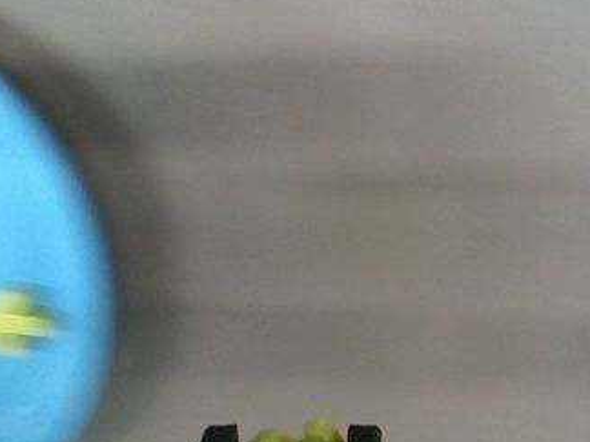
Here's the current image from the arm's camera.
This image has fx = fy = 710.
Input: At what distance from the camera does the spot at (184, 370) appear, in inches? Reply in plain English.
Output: The range from the camera to the spot at (184, 370) is 10.5 in.
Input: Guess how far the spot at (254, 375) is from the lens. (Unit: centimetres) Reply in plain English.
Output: Measured from the camera, the spot at (254, 375) is 26.2 cm away.
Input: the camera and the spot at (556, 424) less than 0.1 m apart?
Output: no
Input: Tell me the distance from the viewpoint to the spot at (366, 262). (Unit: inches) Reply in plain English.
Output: In this image, the depth of the spot at (366, 262) is roughly 9.4 in.
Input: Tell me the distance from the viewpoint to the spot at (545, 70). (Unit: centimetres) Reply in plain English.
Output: Measured from the camera, the spot at (545, 70) is 20.8 cm away.
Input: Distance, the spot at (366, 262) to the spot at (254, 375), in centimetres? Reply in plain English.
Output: Measured point to point, the spot at (366, 262) and the spot at (254, 375) are 6.2 cm apart.
